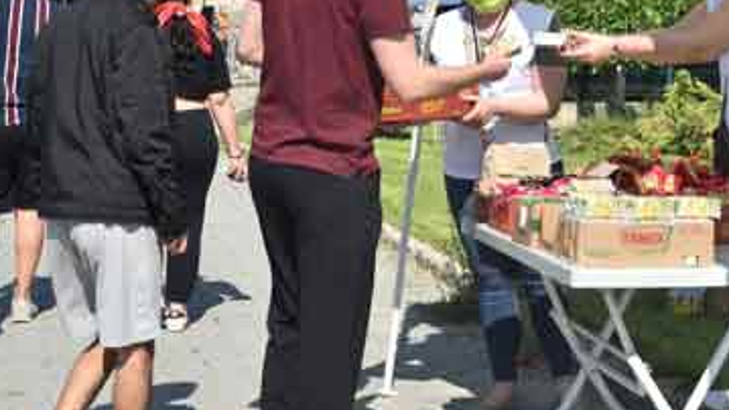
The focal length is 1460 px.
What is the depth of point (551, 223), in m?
5.02
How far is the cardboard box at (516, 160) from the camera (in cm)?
594.1
